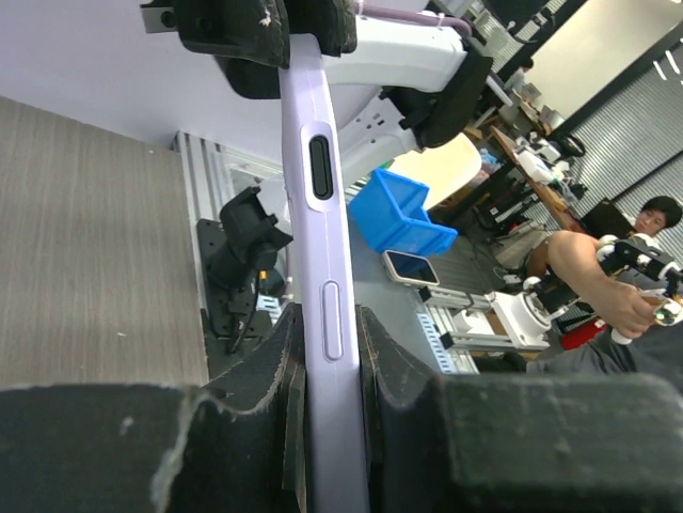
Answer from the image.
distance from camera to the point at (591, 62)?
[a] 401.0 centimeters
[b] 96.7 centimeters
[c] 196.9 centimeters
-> [a] 401.0 centimeters
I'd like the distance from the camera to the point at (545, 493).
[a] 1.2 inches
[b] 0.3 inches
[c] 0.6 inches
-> [a] 1.2 inches
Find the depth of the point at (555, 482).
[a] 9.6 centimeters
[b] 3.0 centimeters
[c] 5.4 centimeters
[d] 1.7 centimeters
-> [b] 3.0 centimeters
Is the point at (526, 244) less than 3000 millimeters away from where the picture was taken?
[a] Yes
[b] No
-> [b] No
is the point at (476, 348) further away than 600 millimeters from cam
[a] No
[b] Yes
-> [b] Yes
